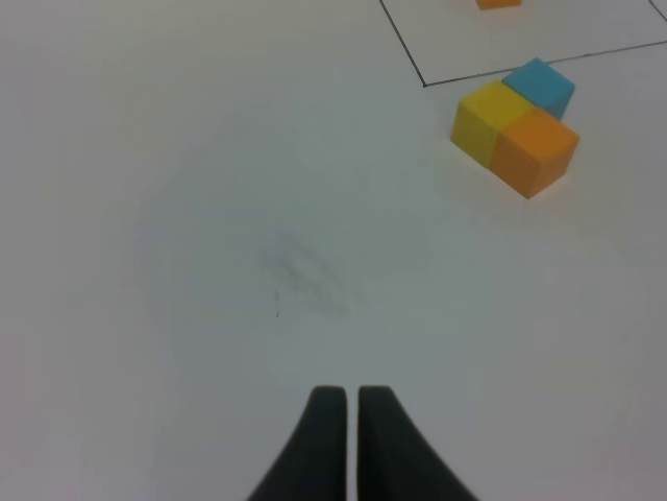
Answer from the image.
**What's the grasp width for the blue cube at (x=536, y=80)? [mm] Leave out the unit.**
40

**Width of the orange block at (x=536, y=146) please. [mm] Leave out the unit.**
51

